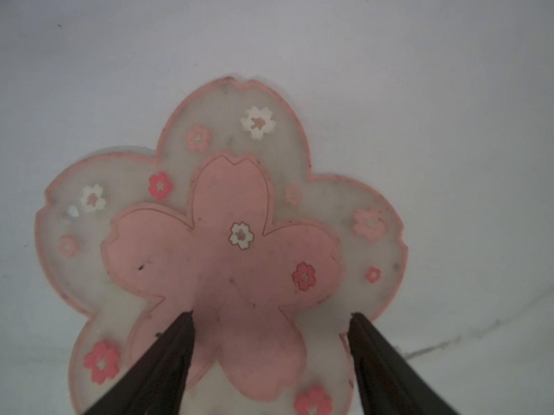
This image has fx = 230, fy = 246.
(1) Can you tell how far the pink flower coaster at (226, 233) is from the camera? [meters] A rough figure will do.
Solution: It's about 0.10 meters away.
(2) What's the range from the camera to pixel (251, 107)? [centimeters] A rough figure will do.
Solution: Close to 10 centimeters.
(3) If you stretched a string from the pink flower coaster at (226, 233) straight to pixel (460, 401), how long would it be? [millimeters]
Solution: 128 millimeters
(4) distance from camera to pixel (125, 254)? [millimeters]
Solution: 97 millimeters, roughly.
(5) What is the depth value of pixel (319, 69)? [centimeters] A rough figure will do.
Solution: Its depth is about 10 centimeters.
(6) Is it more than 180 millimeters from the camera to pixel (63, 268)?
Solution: No
